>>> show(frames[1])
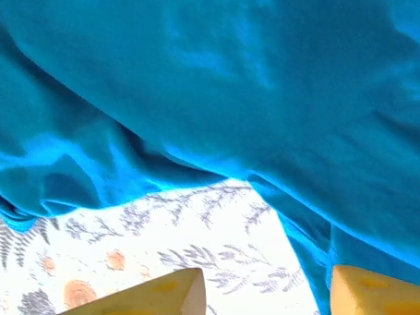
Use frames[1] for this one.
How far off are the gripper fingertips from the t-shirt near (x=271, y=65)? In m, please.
0.135 meters
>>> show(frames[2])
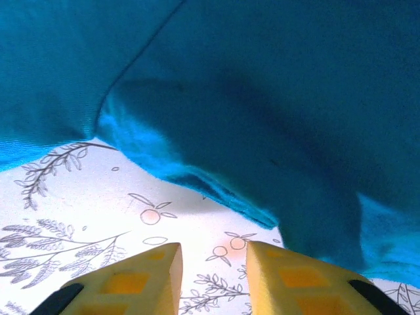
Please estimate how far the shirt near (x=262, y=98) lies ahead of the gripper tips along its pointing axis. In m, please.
0.019 meters
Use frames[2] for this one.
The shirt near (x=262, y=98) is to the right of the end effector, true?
Yes
